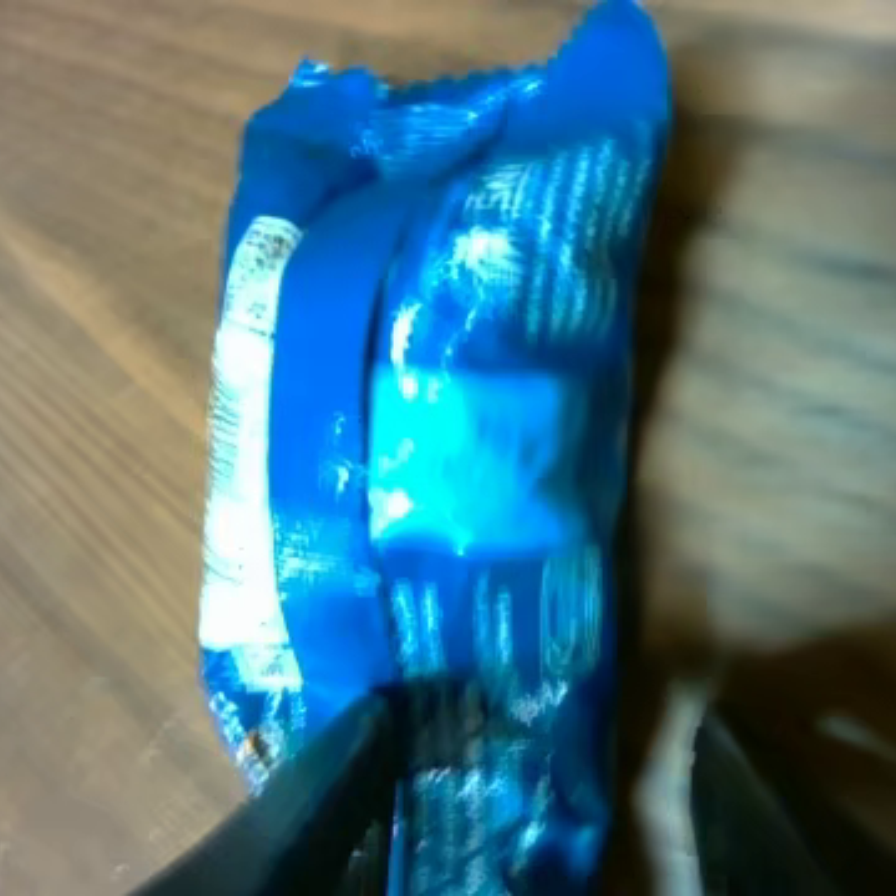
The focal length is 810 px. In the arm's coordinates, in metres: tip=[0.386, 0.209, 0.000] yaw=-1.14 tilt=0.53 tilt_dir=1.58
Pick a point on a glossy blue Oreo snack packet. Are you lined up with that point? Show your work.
Glossy blue Oreo snack packet: at (444, 197)
Spot straight below the gripper: (538, 741)
Error right in the image ≈ -0.004 m
Error up in the image ≈ 0.060 m
Image right, in the arm's axes = (cos(yaw), sin(yaw)) = (cos(-1.14), sin(-1.14)) = (0.418, -0.909)
Image up, in the arm's axes = (-sin(yaw), cos(yaw)) = (0.909, 0.418)
Move = error right · image right + error up · image up = -0.004 · (0.418, -0.909) + 0.060 · (0.909, 0.418) = (0.053, 0.029) m
Goal = tip + move = (0.386, 0.209) + (0.053, 0.029) = (0.439, 0.238) m
Distance to move = √(0.053² + 0.029²) = 0.060 m
Lined up (within 0.02 m)? 0.060 ≥ 0.02, so no
